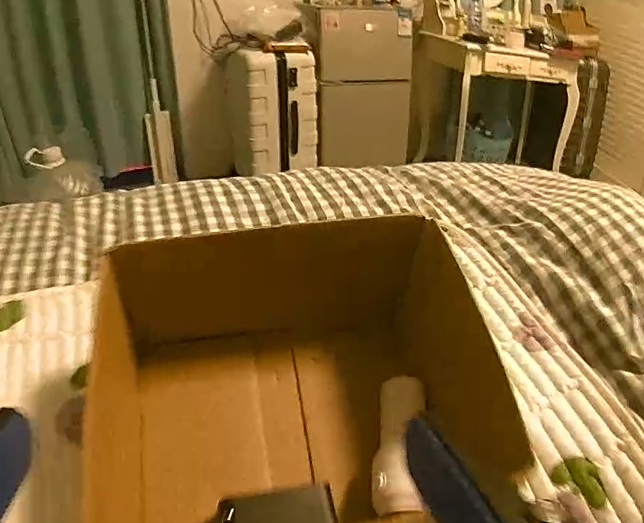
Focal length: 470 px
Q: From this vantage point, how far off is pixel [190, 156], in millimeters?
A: 2145 mm
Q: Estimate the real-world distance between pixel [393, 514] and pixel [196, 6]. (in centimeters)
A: 204.4 cm
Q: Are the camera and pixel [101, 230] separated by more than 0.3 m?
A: yes
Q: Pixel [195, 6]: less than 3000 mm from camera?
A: yes
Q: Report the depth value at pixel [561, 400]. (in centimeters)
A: 31.9 cm
